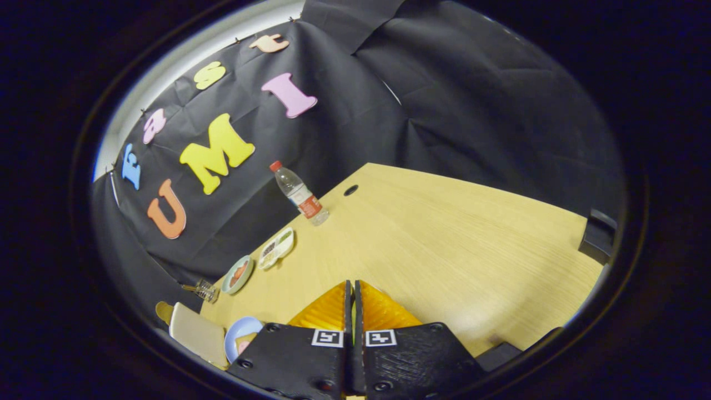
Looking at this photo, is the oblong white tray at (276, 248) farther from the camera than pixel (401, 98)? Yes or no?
no
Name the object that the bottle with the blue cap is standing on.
The bottle's cap is red; it stands on the table.
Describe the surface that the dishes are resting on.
A light wood-grain tabletop.
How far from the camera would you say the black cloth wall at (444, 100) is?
It's about 53.1 centimetres away.
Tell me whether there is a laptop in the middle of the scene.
No, there isn't.
